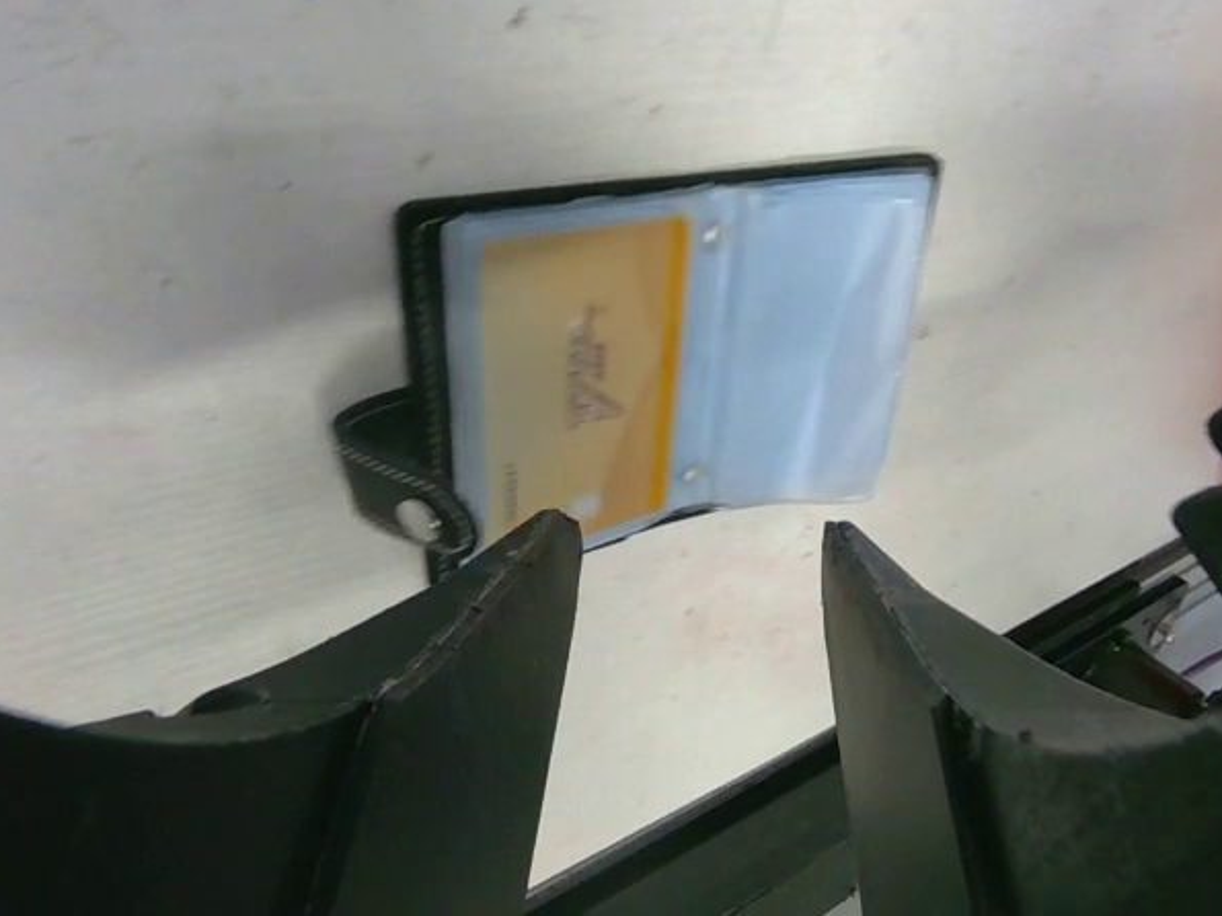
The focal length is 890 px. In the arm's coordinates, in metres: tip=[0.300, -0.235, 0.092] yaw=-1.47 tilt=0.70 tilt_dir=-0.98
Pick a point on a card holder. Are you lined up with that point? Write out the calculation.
Card holder: at (662, 321)
Going straight down, the gripper lands at: (503, 359)
Gap right in the picture ≈ 0.042 m
Gap up in the picture ≈ -0.002 m
Picture right, in the arm's axes = (cos(yaw), sin(yaw)) = (cos(-1.47), sin(-1.47)) = (0.101, -0.995)
Picture up, in the arm's axes = (-sin(yaw), cos(yaw)) = (0.995, 0.101)
Move = gap right × picture right + gap up × picture up = 0.042 × (0.101, -0.995) + (-0.002) × (0.995, 0.101) = (0.002, -0.042) m
Goal = tip + move = (0.300, -0.235) + (0.002, -0.042) = (0.302, -0.277) m
Length of the move = √(0.002² + (-0.042)²) = 0.042 m
Lined up (within 0.02 m)? 0.042 ≥ 0.02, so no
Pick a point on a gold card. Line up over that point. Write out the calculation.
Gold card: at (582, 288)
Going straight down, the gripper lands at: (503, 359)
Gap right in the picture ≈ 0.021 m
Gap up in the picture ≈ 0.012 m
Picture right, in the arm's axes = (cos(yaw), sin(yaw)) = (cos(-1.47), sin(-1.47)) = (0.101, -0.995)
Picture up, in the arm's axes = (-sin(yaw), cos(yaw)) = (0.995, 0.101)
Move = gap right × picture right + gap up × picture up = 0.021 × (0.101, -0.995) + 0.012 × (0.995, 0.101) = (0.014, -0.020) m
Goal = tip + move = (0.300, -0.235) + (0.014, -0.020) = (0.314, -0.255) m
Length of the move = √(0.014² + (-0.020)²) = 0.024 m
Already lined up (within 0.02 m)? 0.024 ≥ 0.02, so no
